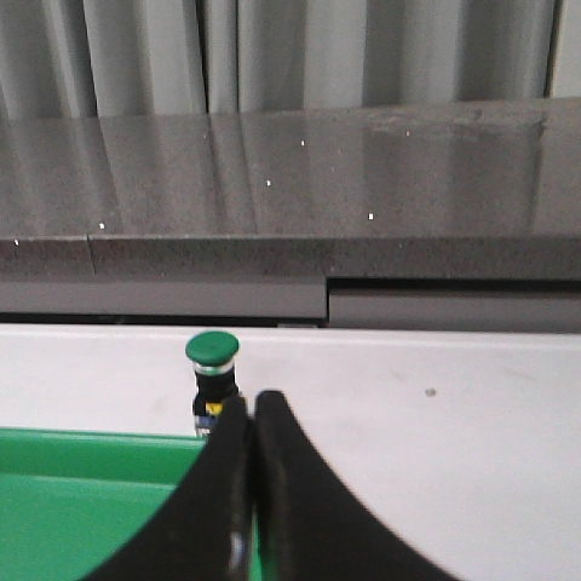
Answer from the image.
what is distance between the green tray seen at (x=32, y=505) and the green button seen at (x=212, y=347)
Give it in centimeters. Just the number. 15.6
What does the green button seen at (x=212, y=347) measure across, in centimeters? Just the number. 3.6
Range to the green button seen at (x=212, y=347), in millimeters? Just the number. 414
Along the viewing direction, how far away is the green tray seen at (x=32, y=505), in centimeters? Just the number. 39.7
